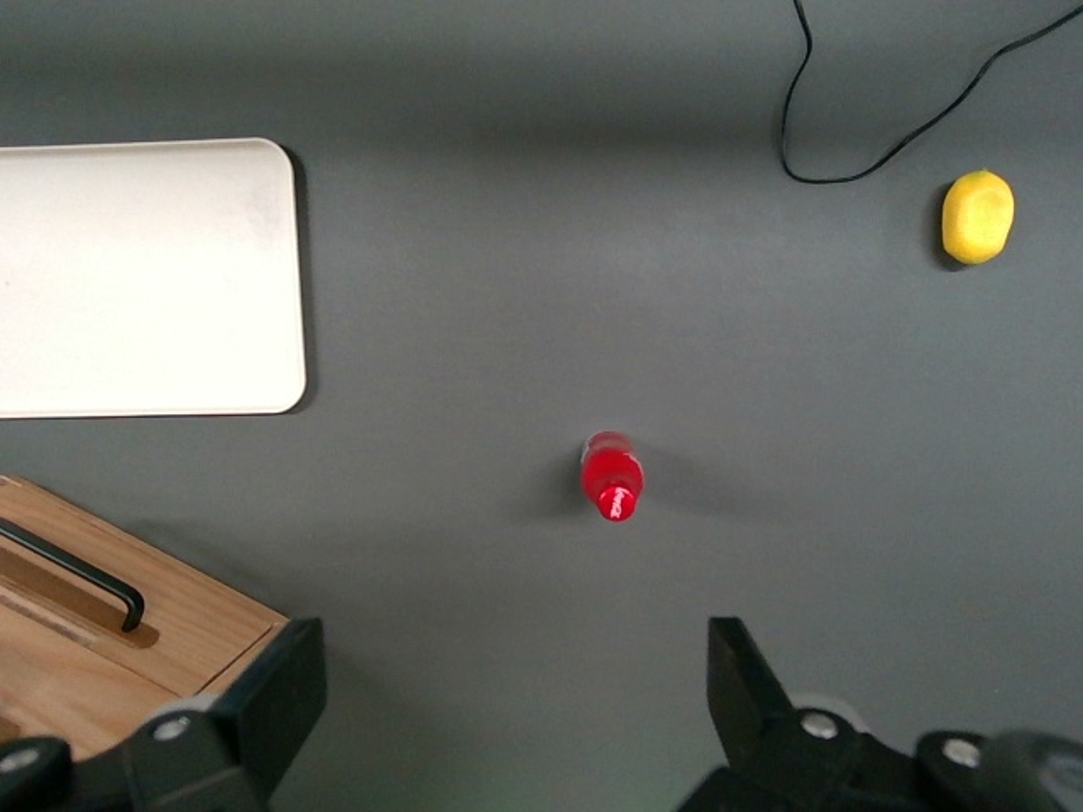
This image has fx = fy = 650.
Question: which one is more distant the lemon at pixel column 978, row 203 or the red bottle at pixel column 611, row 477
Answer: Between the red bottle at pixel column 611, row 477 and the lemon at pixel column 978, row 203, the one that lies farther from the camera is the lemon.

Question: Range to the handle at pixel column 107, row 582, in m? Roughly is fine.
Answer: Along the camera's viewing axis, the handle at pixel column 107, row 582 is 0.55 m out.

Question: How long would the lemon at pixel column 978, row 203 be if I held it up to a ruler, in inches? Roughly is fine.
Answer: At its longest, the lemon at pixel column 978, row 203 measures roughly 3 in.

